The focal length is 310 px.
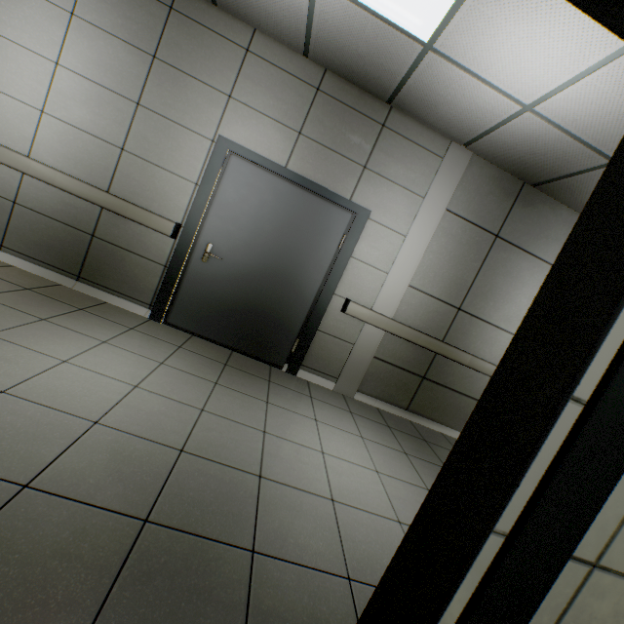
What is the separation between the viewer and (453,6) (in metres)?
2.12

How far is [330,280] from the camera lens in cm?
374

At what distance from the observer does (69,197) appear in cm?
335

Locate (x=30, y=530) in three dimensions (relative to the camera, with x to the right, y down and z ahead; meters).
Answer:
(-1.03, 0.81, 1.15)

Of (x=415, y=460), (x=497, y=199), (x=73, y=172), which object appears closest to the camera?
(x=415, y=460)

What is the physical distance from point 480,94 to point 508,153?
92 cm

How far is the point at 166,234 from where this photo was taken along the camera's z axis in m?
3.46

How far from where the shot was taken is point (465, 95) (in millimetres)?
2828

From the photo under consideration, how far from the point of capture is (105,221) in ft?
11.2

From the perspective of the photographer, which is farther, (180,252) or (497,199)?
(497,199)

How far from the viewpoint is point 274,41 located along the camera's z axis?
3270 mm

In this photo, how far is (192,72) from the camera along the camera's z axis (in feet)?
10.7

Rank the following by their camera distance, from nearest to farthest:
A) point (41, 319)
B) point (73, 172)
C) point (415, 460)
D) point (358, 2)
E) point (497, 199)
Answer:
1. point (358, 2)
2. point (41, 319)
3. point (415, 460)
4. point (73, 172)
5. point (497, 199)

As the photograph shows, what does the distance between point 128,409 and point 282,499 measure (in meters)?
1.12

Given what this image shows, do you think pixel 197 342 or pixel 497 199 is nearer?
pixel 197 342

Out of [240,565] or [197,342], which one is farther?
[197,342]

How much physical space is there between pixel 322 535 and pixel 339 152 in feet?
11.6

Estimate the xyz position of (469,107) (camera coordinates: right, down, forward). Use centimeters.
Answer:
(149, -194, 296)

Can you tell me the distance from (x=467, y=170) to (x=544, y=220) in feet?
3.97

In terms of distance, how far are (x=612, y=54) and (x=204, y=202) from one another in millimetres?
3457

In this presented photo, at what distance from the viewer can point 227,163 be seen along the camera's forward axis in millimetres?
3416

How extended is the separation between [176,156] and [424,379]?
399 centimetres

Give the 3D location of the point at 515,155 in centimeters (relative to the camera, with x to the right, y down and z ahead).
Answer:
(218, -168, 335)
